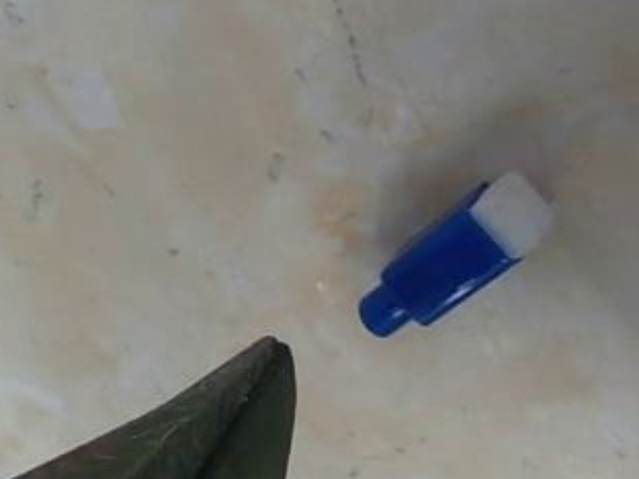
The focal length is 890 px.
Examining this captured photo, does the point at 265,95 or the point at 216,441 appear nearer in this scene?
the point at 216,441

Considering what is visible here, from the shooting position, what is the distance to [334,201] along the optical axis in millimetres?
165

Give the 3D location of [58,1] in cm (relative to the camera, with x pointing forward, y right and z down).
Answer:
(17.4, -4.7, -4.4)

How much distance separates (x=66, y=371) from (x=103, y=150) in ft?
0.210

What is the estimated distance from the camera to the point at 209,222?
181mm

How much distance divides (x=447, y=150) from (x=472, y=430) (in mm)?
60

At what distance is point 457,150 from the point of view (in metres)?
0.148

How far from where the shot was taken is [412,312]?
5.94 inches

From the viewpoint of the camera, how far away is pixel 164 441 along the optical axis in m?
0.099

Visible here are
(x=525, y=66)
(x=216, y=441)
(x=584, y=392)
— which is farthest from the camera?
(x=584, y=392)

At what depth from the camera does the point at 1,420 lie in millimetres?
246

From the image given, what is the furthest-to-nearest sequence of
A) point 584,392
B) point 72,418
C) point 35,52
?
point 72,418 > point 35,52 > point 584,392

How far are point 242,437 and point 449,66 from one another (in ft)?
0.216

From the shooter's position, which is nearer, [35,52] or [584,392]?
[584,392]

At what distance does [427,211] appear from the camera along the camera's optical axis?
156 mm

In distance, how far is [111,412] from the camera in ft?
0.735

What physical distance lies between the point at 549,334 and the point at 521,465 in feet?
0.108

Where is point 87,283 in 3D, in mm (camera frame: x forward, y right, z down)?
(206, -49, 9)

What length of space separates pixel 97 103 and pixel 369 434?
86mm

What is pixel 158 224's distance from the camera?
18.8 centimetres

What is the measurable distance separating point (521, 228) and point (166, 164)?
0.241ft

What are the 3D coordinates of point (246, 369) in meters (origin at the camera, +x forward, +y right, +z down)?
(0.127, -0.009, 0.018)
